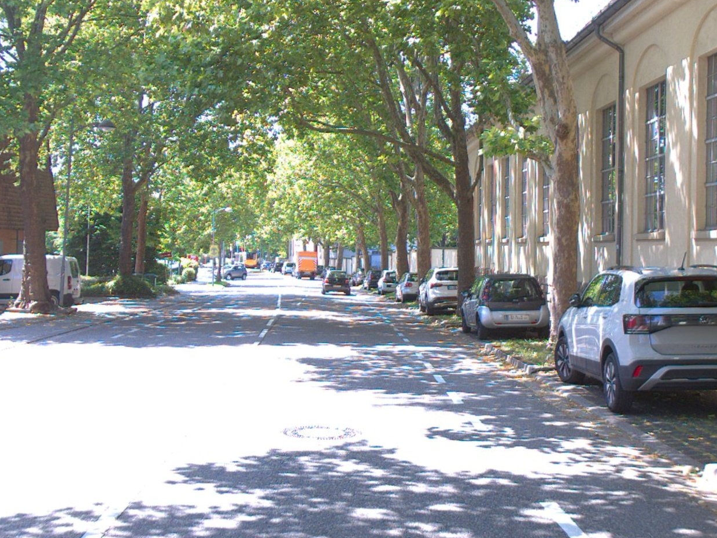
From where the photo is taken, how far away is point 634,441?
8920mm

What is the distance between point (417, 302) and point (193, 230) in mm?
41718

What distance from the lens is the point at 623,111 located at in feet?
74.2

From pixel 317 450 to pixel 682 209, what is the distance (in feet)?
42.9

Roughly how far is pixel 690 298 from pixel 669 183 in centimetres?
1035

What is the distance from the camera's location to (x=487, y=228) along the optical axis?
43.3 m

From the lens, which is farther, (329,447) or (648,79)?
(648,79)

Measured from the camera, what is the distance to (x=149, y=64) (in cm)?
2332

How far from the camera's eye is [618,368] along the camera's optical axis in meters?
10.1

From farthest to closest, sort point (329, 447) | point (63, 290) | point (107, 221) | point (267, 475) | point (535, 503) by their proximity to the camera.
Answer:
point (107, 221)
point (63, 290)
point (329, 447)
point (267, 475)
point (535, 503)

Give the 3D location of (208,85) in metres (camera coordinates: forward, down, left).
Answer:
(22.12, -4.12, 3.54)

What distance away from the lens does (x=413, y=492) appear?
21.9ft

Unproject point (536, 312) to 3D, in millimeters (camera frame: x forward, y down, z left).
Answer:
(21521, 969, -4108)

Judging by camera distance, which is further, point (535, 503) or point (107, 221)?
point (107, 221)

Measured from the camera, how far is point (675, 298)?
32.7ft

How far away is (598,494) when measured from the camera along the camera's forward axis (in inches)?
262

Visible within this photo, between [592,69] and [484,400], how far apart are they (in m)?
16.2

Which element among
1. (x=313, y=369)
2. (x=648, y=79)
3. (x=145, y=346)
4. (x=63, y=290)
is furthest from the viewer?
(x=63, y=290)

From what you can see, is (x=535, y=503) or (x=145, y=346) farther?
(x=145, y=346)

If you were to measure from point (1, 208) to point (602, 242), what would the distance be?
2503cm

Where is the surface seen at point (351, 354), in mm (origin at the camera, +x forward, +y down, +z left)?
(17934, 1559, 125)

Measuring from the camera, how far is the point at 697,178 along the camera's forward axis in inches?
722

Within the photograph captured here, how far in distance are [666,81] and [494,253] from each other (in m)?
20.9
